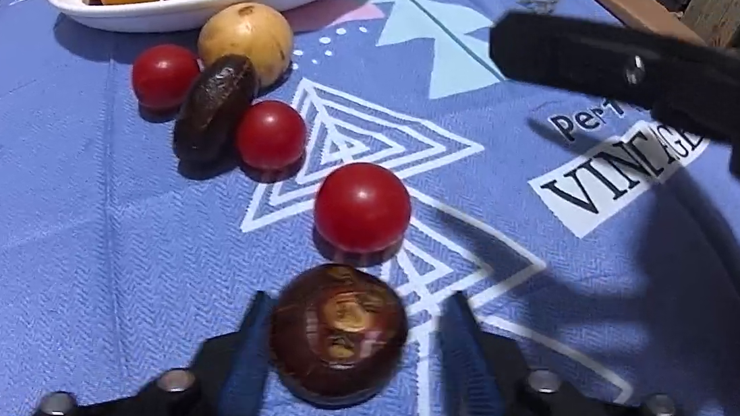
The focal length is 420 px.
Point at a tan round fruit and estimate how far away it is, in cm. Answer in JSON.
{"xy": [245, 42], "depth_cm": 16.9}
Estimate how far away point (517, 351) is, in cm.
8.7
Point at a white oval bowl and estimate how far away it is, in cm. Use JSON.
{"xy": [109, 15], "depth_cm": 17.3}
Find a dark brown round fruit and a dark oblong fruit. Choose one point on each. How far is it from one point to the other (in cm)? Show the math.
Dark brown round fruit: pixel (338, 336), depth ≈ 10.3 cm
Dark oblong fruit: pixel (215, 106), depth ≈ 13.9 cm
Offset across the image ≈ 8.2 cm
Depth offset = 13.9 - 10.3 = 3.6 cm
Straight-line distance = √(offset across the image² + depth offset²) = √(8.2² + 3.6²) = 9.0 cm
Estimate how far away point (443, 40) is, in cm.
23.7
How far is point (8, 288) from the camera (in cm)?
11.5
